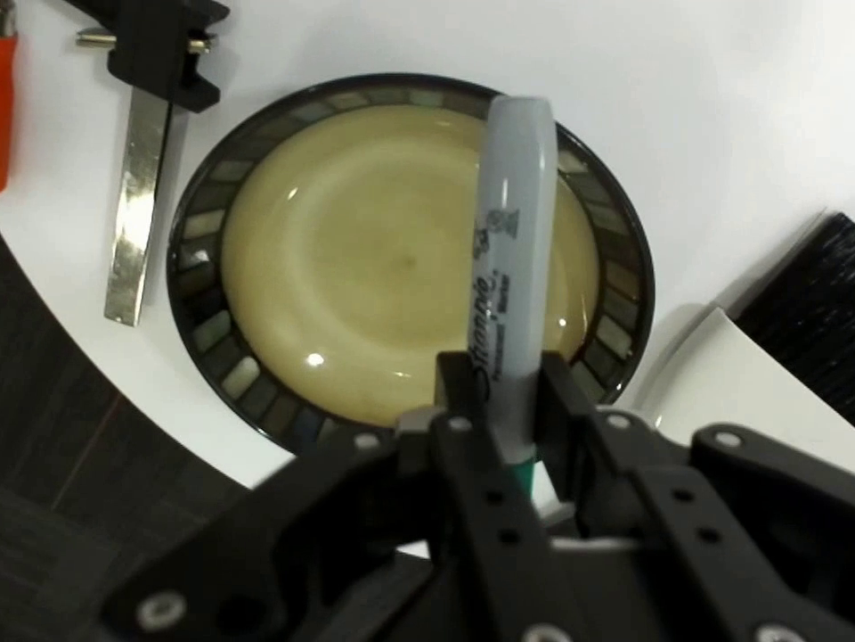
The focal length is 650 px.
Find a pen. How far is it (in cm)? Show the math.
Location: (517, 232)
Edges: (472, 292), (546, 297)
Span in the image = √((546 - 472)² + (297 - 292)²) = 74 px
Physical span ≈ 1.7 cm
Distance from the camera = focal length × physical span / span in the image = 650 × 1.7 / 74 = 14.9 cm
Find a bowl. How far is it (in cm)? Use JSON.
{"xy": [356, 259], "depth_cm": 31.1}
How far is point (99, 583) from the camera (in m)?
1.90
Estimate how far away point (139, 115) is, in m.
0.29
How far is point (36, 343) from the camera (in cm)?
141.8
